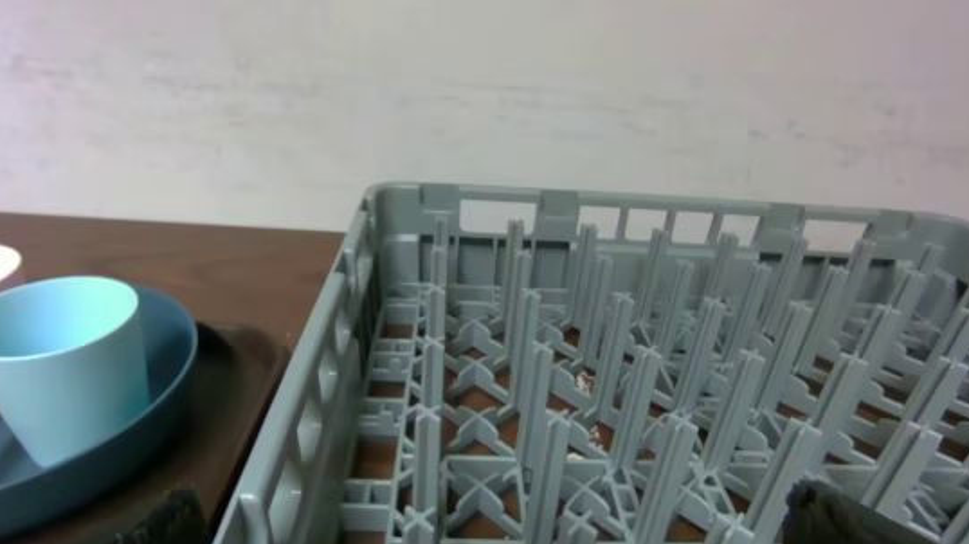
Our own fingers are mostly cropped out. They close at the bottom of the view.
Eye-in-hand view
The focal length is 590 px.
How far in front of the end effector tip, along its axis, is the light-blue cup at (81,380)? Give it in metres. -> 0.162 metres
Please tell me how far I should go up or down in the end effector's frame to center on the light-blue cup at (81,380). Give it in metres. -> 0.067 metres down
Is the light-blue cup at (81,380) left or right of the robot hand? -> left
